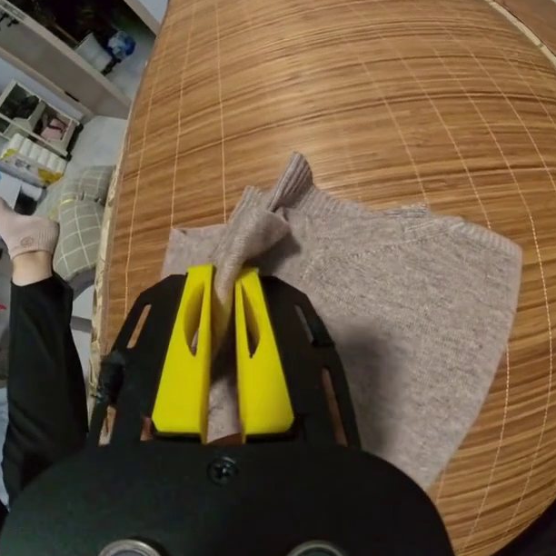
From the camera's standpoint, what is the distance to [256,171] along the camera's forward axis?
297 mm

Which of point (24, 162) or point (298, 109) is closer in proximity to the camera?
point (298, 109)

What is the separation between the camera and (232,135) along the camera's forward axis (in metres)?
0.32

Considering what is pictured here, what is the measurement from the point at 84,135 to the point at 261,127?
2.60m

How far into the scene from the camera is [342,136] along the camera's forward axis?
27.6 centimetres

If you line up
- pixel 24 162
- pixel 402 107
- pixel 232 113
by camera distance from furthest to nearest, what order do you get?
1. pixel 24 162
2. pixel 232 113
3. pixel 402 107

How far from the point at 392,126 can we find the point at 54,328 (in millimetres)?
664

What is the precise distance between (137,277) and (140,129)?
0.30m

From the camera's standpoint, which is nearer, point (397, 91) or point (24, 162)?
point (397, 91)

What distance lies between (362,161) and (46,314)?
61.8cm

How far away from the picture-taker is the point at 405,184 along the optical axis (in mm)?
247

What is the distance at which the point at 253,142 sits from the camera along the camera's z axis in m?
0.31

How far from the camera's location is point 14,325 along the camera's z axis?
0.33 m

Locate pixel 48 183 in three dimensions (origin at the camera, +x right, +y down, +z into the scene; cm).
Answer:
(-217.5, -94.0, 168.4)

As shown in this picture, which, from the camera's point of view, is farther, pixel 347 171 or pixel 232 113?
pixel 232 113

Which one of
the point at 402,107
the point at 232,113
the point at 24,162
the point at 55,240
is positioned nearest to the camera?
the point at 402,107

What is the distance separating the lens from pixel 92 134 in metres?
1.70

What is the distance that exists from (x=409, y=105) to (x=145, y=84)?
54.1 centimetres

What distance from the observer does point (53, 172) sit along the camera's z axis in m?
1.59

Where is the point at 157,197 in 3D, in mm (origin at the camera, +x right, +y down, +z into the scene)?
(-174, -120, 334)

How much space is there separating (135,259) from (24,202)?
2.68 metres

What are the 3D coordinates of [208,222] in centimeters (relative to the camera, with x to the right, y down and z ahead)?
(-8.5, -7.0, 30.0)

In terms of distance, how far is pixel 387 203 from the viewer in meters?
0.25
